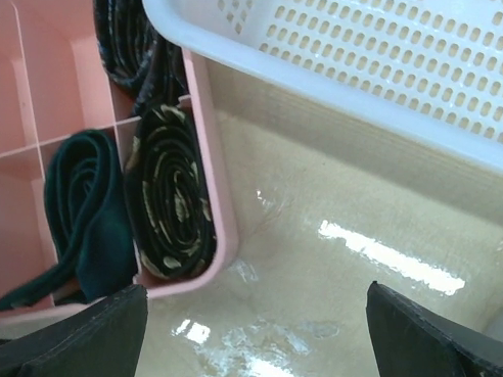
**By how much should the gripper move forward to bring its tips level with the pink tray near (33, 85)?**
0.192 metres

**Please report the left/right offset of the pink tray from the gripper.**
left by 0.163 metres

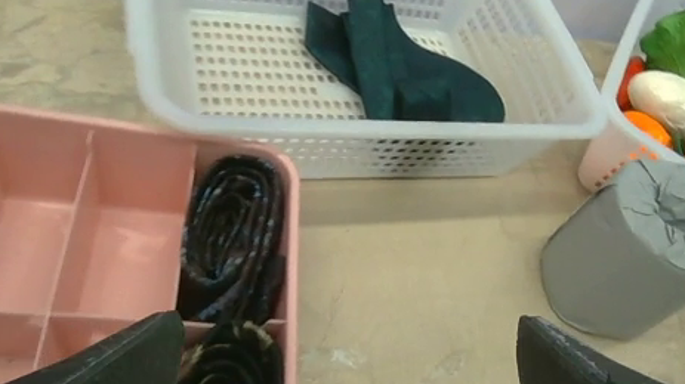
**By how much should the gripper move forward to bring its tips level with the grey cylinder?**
0.169 metres

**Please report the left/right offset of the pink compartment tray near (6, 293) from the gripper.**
left by 0.215 metres

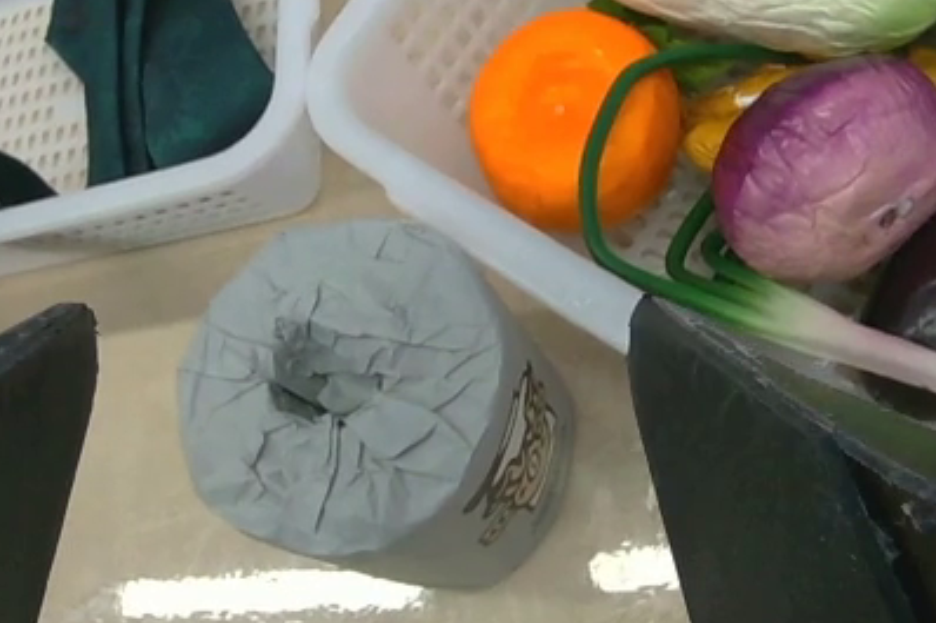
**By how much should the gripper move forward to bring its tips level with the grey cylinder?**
0.035 metres

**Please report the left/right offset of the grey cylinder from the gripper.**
right by 0.004 metres

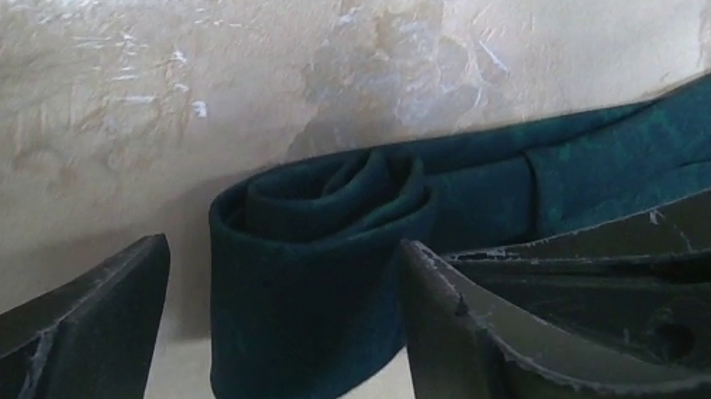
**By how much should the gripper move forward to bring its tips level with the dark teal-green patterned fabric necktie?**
0.007 metres

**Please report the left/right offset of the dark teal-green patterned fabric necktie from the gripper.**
right by 0.007 metres

